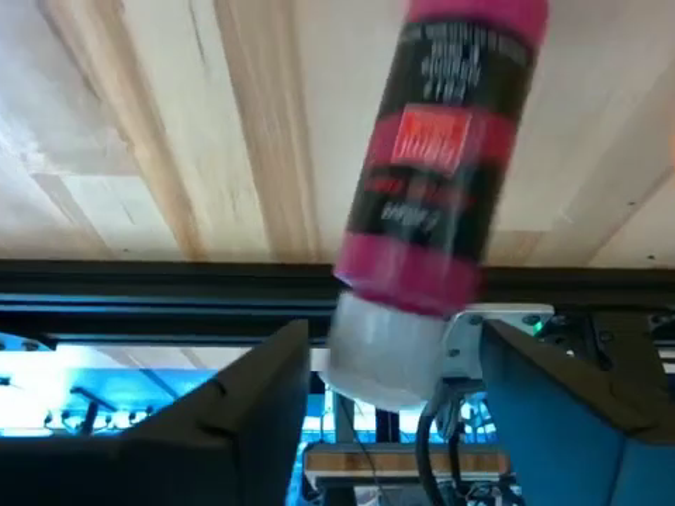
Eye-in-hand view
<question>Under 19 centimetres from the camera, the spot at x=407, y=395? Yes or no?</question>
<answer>yes</answer>
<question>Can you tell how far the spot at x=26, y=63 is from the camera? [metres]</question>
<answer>0.14 metres</answer>
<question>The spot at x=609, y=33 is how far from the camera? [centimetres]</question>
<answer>13 centimetres</answer>
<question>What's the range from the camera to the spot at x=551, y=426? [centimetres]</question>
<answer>7 centimetres</answer>
